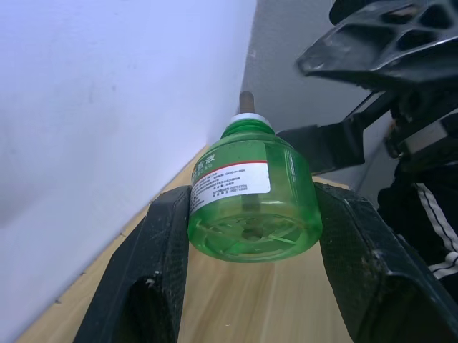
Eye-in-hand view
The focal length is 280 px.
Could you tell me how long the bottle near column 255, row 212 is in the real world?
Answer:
5.4 centimeters.
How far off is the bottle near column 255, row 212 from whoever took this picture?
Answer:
Depth: 7.4 centimeters.
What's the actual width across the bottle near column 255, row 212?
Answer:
Close to 3.7 centimeters.
